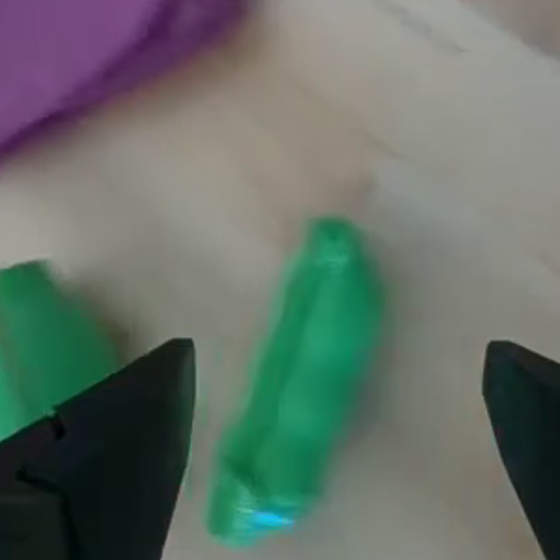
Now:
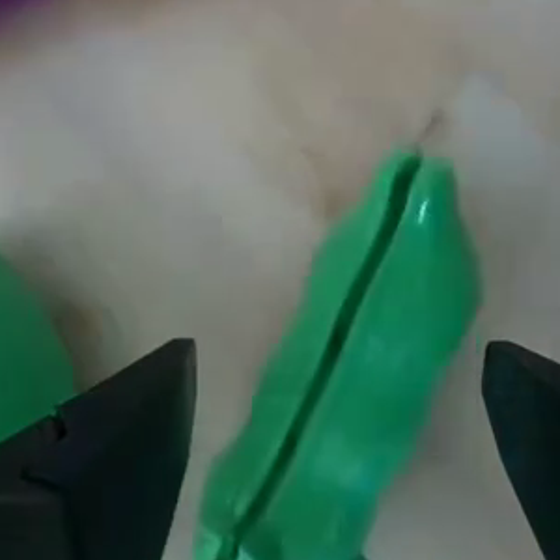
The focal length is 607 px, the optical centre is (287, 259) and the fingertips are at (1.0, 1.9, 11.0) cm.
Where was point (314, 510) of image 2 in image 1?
[289, 456]
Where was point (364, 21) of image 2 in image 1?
[308, 120]
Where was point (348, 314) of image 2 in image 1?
[301, 325]
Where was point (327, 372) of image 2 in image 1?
[292, 363]
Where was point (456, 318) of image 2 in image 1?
[374, 325]
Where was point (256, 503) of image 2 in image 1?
[251, 451]
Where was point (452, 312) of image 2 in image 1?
[371, 322]
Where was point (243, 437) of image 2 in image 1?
[249, 406]
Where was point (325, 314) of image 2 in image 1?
[288, 324]
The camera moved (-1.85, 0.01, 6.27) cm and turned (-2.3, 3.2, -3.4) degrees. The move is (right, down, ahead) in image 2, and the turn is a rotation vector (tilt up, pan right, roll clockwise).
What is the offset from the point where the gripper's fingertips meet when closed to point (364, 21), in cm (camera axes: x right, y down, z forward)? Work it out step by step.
In image 1: (308, 120)
Lens distortion: small
With the camera's turn undone = (308, 120) rotated by (2.3, -3.2, 3.4) degrees = (283, 95)
Shift in x = 283 - 364 = -81 px
Pixels from centre = 283 - 287 = -4 px
Depth = (focal length * move right - pixels from centre * move ahead) / shift = (607 * (-1.85) - (-4) * 6.27) / (-81) = (-1122.95 - (-25.08)) / (-81) = -1097.87 / (-81) = 13.6 cm
Right of the camera = (x - centre x) * depth / focal length = (364 - 287) * 13.6 / 607 = 1.7 cm
Down from the camera = (y - centre y) * depth / focal length = (21 - 259) * 13.6 / 607 = -5.3 cm
From the fingertips = (right, down, depth) - fingertips = (1.7, -5.3, 13.6) - (1.0, 1.9, 11.0) = (0.7, -7.2, 2.6) cm
Is that point where the fingertips would close? no
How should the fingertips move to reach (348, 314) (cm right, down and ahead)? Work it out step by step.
In image 1: (301, 325)
Lens distortion: small
With the camera's turn undone = (301, 325) rotated by (2.3, -3.2, 3.4) degrees = (264, 300)
Shift in x = 264 - 348 = -84 px
Pixels from centre = 264 - 287 = -23 px
Depth = (focal length * move right - pixels from centre * move ahead) / shift = (607 * (-1.85) - (-23) * 6.27) / (-84) = (-1122.95 - (-144.21)) / (-84) = -978.74 / (-84) = 11.7 cm
Right of the camera = (x - centre x) * depth / focal length = (348 - 287) * 11.7 / 607 = 1.2 cm
Down from the camera = (y - centre y) * depth / focal length = (314 - 259) * 11.7 / 607 = 1.1 cm
From the fingertips = (right, down, depth) - fingertips = (1.2, 1.1, 11.7) - (1.0, 1.9, 11.0) = (0.2, -0.8, 0.7) cm
Is that point where the fingertips would close? maybe
